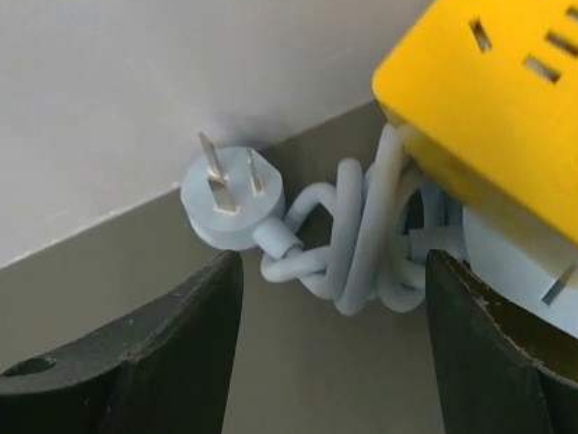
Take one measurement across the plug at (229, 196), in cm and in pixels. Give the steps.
True size ≈ 4.1 cm
Edge pixels: (182, 182), (283, 213)
Size in pixels = √((283 - 182)² + (213 - 182)²) = 106 px
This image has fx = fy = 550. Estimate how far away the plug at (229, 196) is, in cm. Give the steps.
Depth = focal length · true size / size in pixels = 550 · 4.1 / 106 = 21.3 cm
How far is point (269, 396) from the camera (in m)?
0.195
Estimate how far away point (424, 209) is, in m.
0.181
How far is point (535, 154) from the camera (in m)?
0.104
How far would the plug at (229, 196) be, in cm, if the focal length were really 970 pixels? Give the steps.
Depth = focal length · true size / size in pixels = 970 · 4.1 / 106 = 37.5 cm
